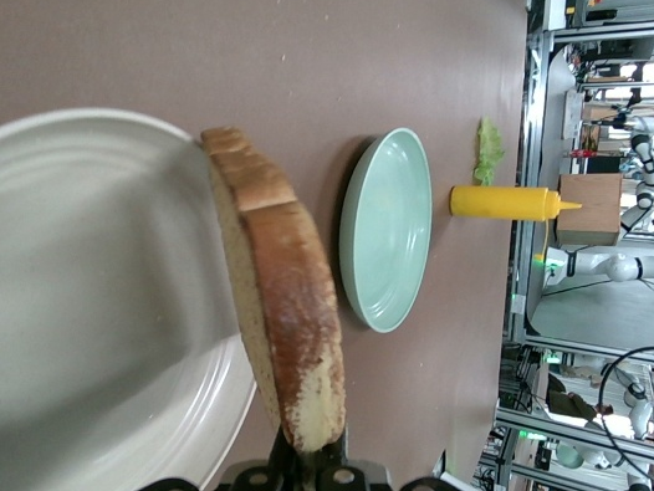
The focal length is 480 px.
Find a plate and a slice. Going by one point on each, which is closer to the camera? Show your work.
Plate: pixel (386, 215), depth ≈ 50.6 cm
Slice: pixel (281, 277), depth ≈ 11.5 cm
Comparison: 11.5 < 50.6
Closer: slice
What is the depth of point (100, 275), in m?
0.215
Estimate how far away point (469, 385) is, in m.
1.044
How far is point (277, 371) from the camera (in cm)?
11.4
